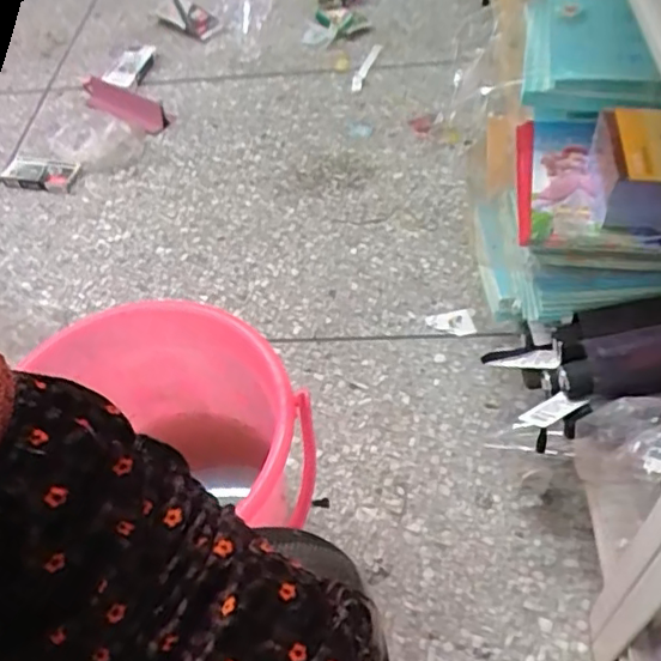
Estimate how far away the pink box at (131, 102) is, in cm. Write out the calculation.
Endpoints: (83, 87), (169, 122)
True span: about 20.6 cm
Span in pixels = sqrt((169 - 83)^2 + (122 - 87)^2) = 93 px
Focal length: about 690 px
Depth = focal length * true span / span in pixels = 690 * 20.6 / 93 = 152.8 cm
